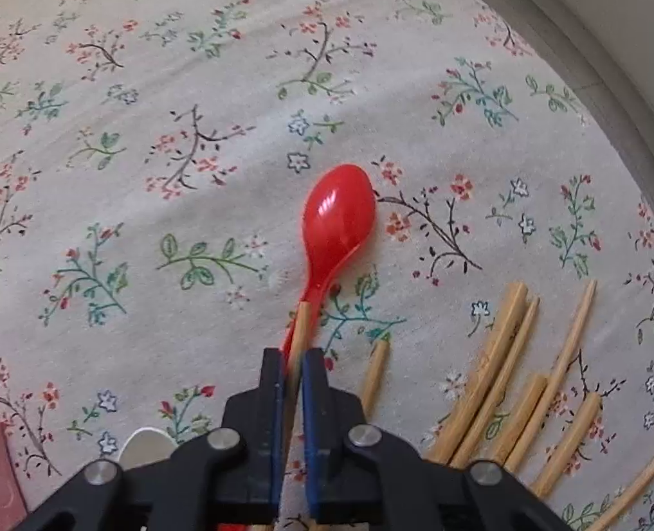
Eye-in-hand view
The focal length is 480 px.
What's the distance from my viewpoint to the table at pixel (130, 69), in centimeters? About 17.7 cm from the camera.
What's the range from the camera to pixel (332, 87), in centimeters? Approximately 17.1 cm.
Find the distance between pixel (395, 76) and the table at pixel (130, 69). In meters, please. Somewhere around 0.140 m.
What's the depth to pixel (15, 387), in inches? I'd say 5.2 in.
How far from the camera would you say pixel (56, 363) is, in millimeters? That's 135 mm.
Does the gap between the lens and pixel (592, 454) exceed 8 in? No
